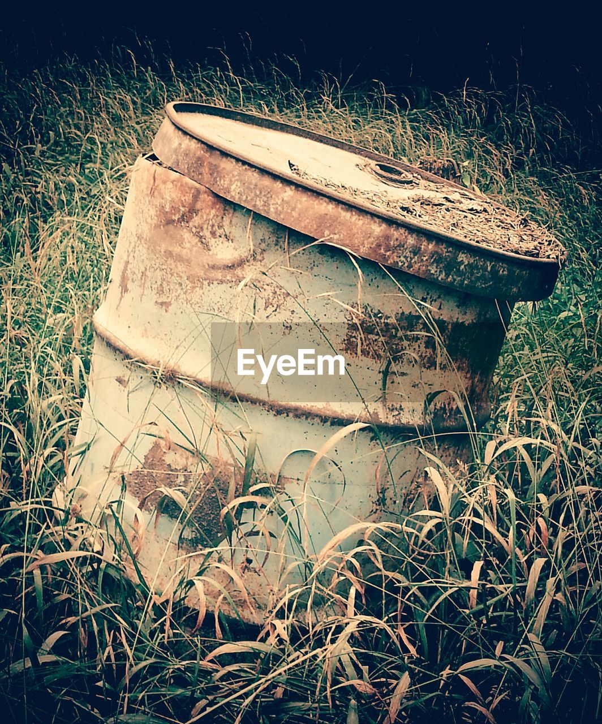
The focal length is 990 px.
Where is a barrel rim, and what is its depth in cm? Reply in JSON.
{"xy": [342, 196], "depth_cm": 132.1}
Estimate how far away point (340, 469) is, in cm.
142.1
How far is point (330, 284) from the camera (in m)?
1.373
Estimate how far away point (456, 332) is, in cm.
143.2
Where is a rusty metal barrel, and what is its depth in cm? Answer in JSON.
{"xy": [292, 280], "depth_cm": 137.4}
